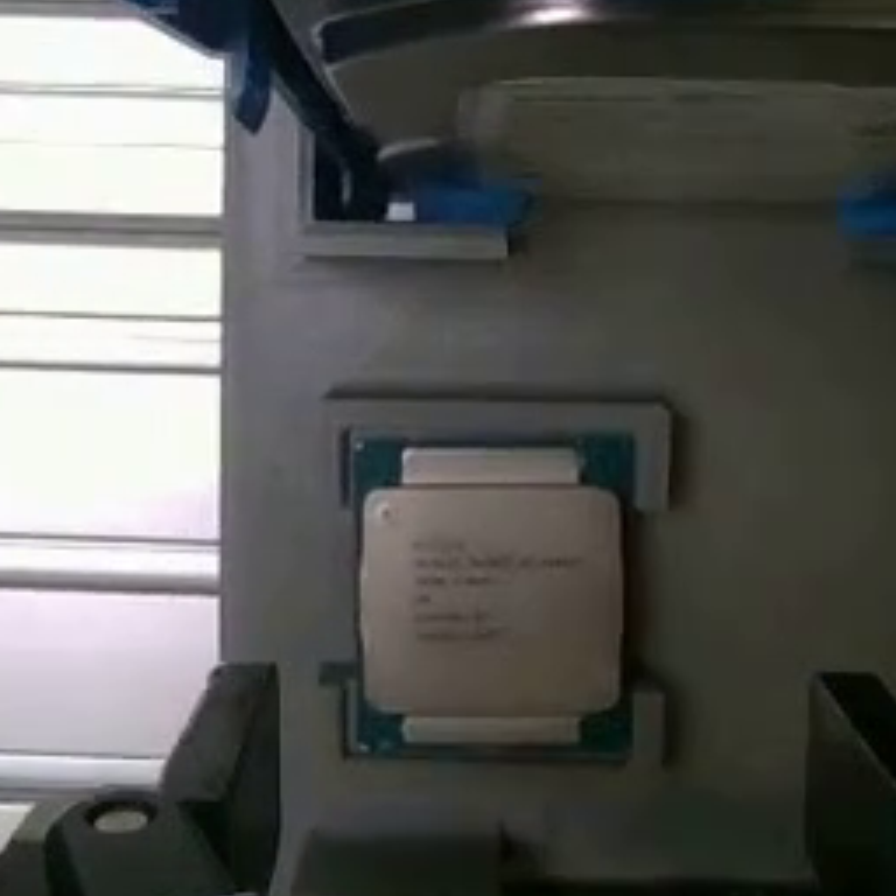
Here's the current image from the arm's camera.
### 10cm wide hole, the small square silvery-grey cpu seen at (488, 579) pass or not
yes

